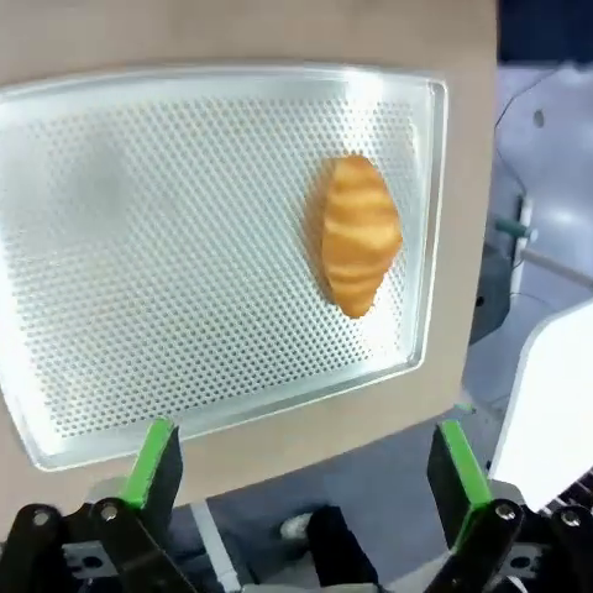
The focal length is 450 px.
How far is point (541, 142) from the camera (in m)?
1.690
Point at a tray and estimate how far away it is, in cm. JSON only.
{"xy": [94, 246], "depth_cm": 29.9}
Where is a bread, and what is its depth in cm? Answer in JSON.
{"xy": [355, 236], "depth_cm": 34.2}
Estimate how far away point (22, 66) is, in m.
0.228
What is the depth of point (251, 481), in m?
0.454
